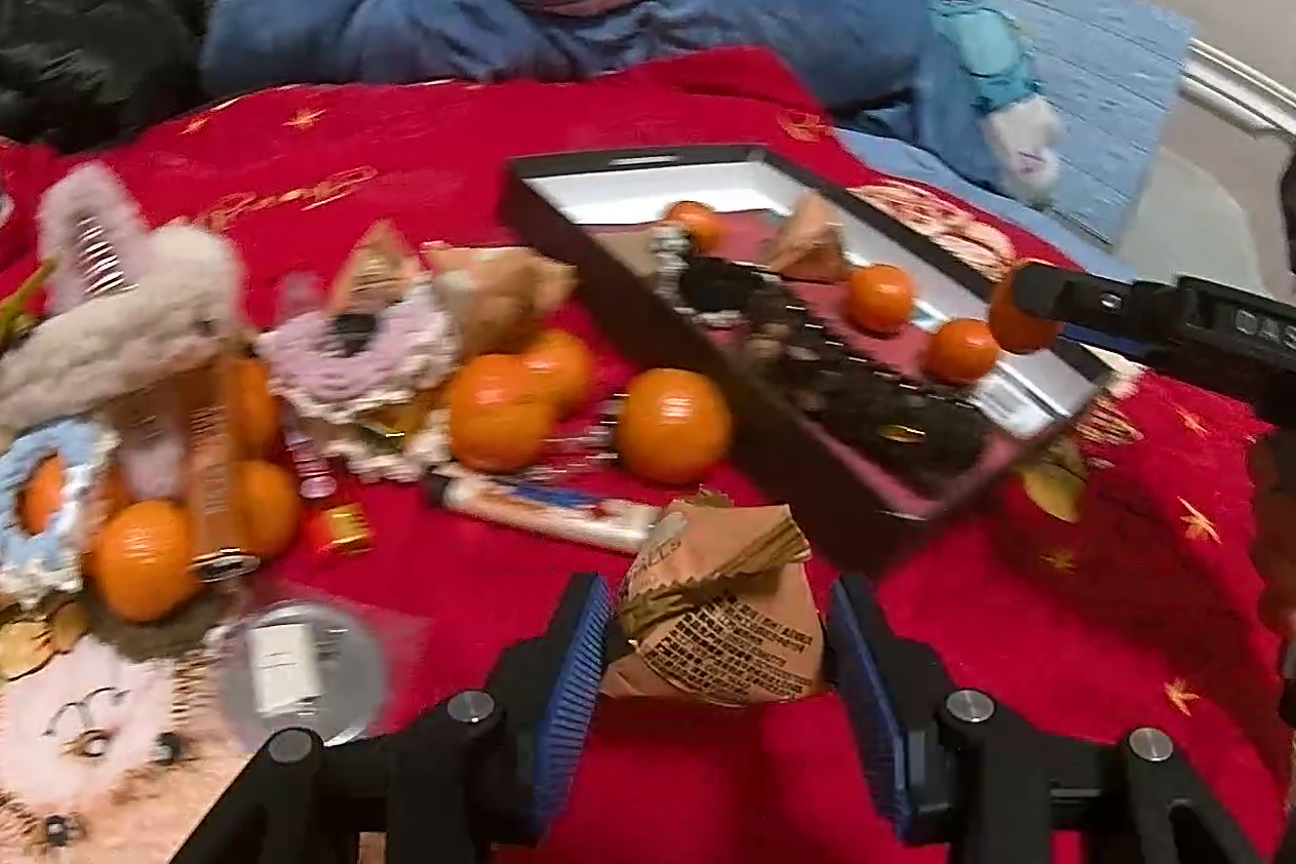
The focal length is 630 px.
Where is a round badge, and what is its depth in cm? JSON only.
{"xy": [295, 665], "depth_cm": 13.6}
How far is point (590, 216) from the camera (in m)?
0.36
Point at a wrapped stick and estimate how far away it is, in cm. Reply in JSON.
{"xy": [540, 515], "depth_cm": 19.1}
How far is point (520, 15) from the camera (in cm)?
59.3
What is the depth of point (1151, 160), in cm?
69.4
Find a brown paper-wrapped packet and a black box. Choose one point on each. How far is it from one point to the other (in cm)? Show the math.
Brown paper-wrapped packet: at (717, 610), depth ≈ 10.3 cm
Black box: at (817, 456), depth ≈ 20.1 cm
Gap across the image ≈ 3.8 cm
Depth gap = 20.1 - 10.3 = 9.8 cm
Total distance = √(gap across the image² + depth gap²) = √(3.8² + 9.8²) = 10.5 cm
